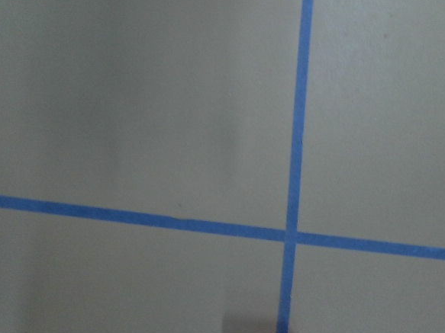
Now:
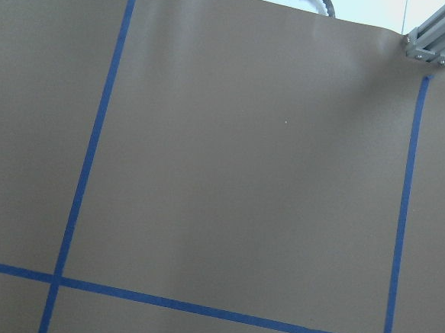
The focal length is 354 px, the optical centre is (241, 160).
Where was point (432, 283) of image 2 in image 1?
[354, 145]
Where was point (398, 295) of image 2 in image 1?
[305, 164]
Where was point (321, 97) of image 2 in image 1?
out of view
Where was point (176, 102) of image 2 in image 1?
out of view
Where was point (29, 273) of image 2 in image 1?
out of view
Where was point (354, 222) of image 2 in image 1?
[236, 68]
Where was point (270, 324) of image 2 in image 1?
[121, 216]
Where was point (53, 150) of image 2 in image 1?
out of view
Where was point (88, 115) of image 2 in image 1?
out of view
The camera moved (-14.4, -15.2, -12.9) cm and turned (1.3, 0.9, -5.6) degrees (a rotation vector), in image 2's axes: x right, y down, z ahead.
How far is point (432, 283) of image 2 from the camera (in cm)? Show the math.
In image 1: (354, 145)
Lens distortion: small
Corrected for the turn = (354, 145) rotated by (-1.3, -0.9, 5.6) degrees = (348, 164)
Shift in y = 164 - 283 = -119 px
Pixels from centre = 164 - 160 = 4 px
Depth = (focal length * move down - pixels from centre * move ahead) / shift = (354 * (-15.2) - 4 * (-12.9)) / (-119) = (-5380.8 - (-51.6)) / (-119) = -5329.2 / (-119) = 44.8 cm
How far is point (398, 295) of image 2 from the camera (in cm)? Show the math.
In image 1: (305, 164)
Lens distortion: small
Corrected for the turn = (305, 164) rotated by (-1.3, -0.9, 5.6) degrees = (298, 178)
Shift in y = 178 - 295 = -117 px
Pixels from centre = 178 - 160 = 18 px
Depth = (focal length * move down - pixels from centre * move ahead) / shift = (354 * (-15.2) - 18 * (-12.9)) / (-117) = (-5380.8 - (-232.2)) / (-117) = -5148.6 / (-117) = 44.0 cm
